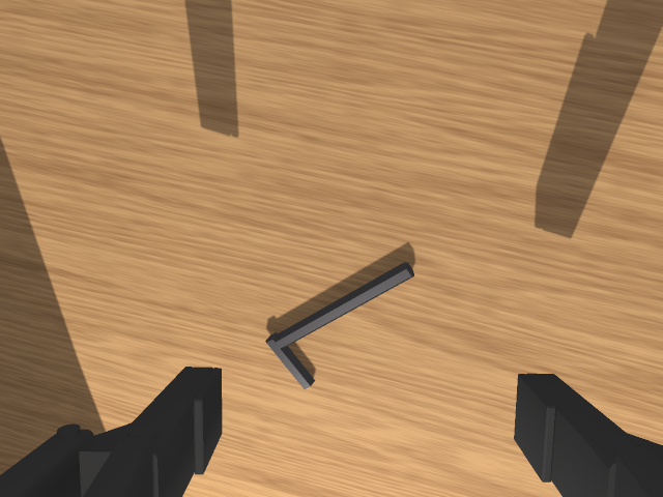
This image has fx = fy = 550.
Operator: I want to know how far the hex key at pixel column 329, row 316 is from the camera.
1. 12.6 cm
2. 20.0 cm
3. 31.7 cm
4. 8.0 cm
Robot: 2.
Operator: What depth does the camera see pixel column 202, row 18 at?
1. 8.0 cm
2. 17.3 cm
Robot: 2.
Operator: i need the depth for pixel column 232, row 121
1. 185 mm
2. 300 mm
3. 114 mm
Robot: 1.
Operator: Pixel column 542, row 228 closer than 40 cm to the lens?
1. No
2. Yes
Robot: 2.
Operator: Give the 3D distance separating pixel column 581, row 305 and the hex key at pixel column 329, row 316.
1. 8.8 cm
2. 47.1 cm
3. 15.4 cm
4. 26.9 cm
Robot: 1.
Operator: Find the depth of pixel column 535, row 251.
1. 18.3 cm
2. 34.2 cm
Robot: 1.
